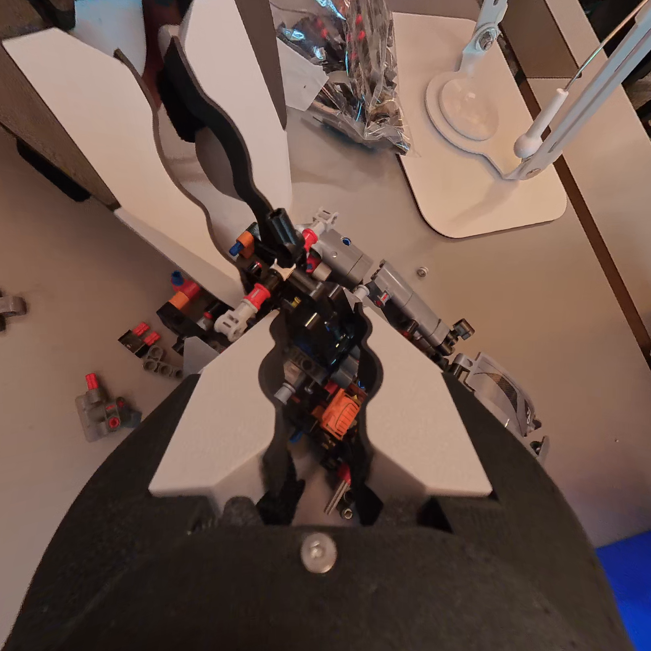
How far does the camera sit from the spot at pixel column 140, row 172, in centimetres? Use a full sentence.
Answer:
Measured from the camera, the spot at pixel column 140, row 172 is 10.0cm away.
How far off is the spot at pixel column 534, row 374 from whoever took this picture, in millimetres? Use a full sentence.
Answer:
Measured from the camera, the spot at pixel column 534, row 374 is 245mm away.
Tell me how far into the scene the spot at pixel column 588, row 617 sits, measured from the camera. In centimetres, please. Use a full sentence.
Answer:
From where the picture was taken, the spot at pixel column 588, row 617 is about 4.4cm away.
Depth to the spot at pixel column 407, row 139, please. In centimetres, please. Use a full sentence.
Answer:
Relative to the camera, the spot at pixel column 407, row 139 sits at a depth of 24.2cm.
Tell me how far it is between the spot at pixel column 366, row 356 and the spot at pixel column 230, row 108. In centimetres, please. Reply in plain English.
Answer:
Straight-line distance, the spot at pixel column 366, row 356 to the spot at pixel column 230, row 108: 9.9cm.
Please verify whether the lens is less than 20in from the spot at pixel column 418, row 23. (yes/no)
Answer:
yes
